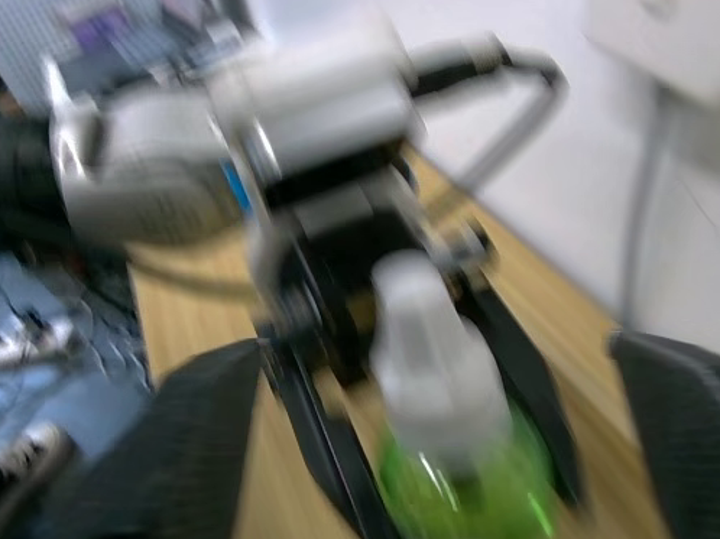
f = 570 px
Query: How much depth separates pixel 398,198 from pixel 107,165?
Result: 4.8cm.
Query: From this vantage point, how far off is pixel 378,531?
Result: 13.8cm.
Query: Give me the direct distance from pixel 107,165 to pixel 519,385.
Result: 16.6cm.
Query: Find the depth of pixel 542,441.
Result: 14.2cm.
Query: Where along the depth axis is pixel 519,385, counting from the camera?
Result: 15.1cm.
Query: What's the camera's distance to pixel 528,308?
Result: 37.9cm.
